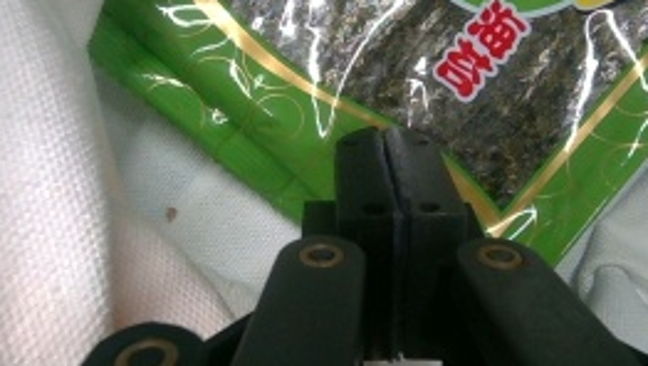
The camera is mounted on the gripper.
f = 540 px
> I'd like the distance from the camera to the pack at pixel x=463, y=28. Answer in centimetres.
about 10.4cm
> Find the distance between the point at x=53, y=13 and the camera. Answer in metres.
about 0.076m
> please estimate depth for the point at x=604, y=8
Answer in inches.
about 4.2in
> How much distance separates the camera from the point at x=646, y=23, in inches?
about 4.1in
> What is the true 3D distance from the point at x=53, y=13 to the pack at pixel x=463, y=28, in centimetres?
about 7.1cm
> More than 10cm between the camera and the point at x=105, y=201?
no
